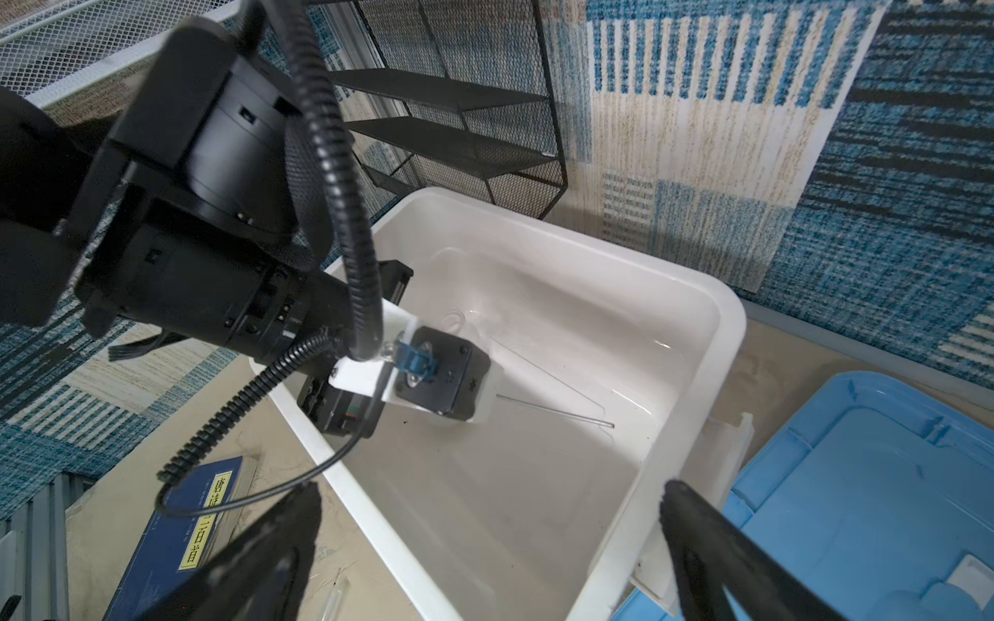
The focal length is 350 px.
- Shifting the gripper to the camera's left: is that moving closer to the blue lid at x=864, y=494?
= no
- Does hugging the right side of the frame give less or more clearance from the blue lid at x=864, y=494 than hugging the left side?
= less
